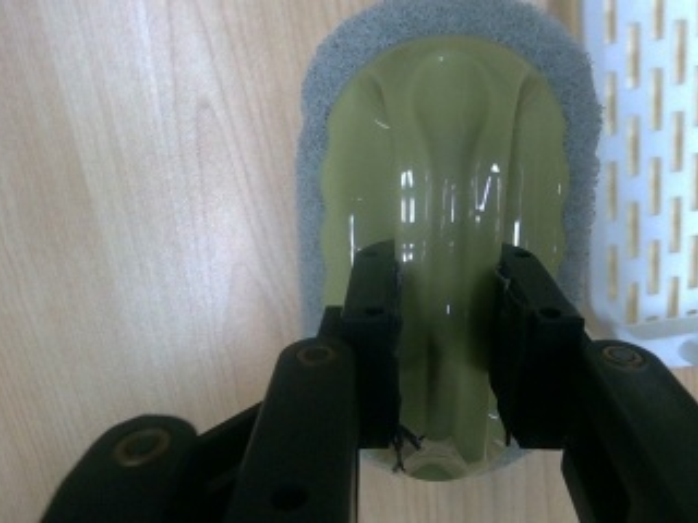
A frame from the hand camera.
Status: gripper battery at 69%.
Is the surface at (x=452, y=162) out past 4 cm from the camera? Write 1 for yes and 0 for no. 1
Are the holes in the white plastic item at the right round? No, the holes in the white plastic item are narrow rectangular slots.
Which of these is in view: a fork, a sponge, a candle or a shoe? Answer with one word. Sponge
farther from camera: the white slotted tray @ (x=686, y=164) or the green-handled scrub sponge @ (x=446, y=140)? white slotted tray
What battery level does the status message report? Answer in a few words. 69%
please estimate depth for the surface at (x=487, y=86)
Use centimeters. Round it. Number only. 9
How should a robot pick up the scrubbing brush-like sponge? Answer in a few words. Grip it by the handle.
